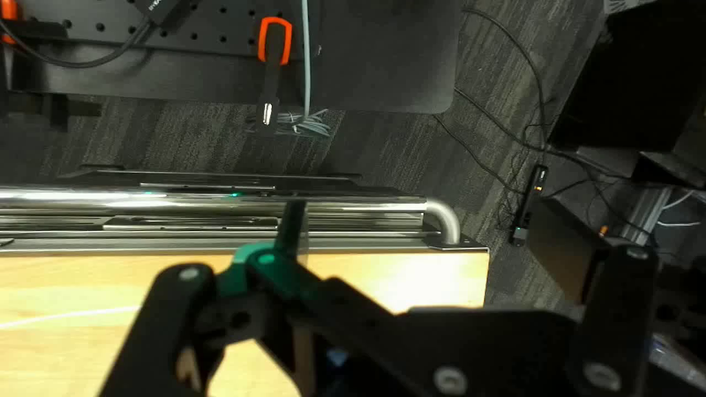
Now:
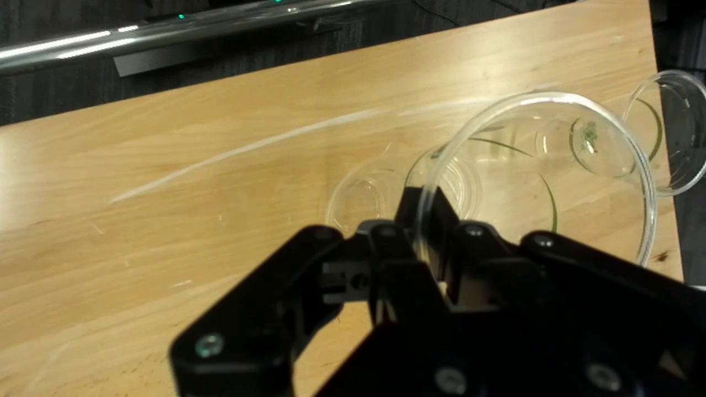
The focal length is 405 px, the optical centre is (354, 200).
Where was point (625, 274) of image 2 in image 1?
on the gripper
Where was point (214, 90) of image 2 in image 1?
[83, 262]
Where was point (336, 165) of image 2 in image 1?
hidden
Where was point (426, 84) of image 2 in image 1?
hidden
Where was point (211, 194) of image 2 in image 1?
[58, 340]
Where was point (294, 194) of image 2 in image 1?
hidden
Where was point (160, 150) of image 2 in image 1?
[24, 299]
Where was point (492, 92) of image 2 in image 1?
hidden
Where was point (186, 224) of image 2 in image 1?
[30, 358]
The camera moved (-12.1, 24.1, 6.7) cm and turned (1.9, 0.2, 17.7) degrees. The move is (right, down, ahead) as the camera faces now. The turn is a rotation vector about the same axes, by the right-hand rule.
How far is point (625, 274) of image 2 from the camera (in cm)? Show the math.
Match in image 1: it moves with the camera, so can't triangulate
Depth ≈ 10.4 cm
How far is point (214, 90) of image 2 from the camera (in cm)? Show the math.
Match in image 1: (83, 262)
Lens distortion: small
Without the rotation = (83, 262) rotated by (-1.9, -0.2, -17.7) degrees = (113, 357)
Disparity in y = 357 − 90 = 267 px
Pixels from centre = 357 − 200 = 157 px
Depth = (focal length × move down − pixels from centre × move ahead) ÷ disparity = (405 × 24.1 − 157 × 6.7) ÷ 267 = (9760.5 − 1051.9) ÷ 267 = 8708.6 ÷ 267 = 32.6 cm
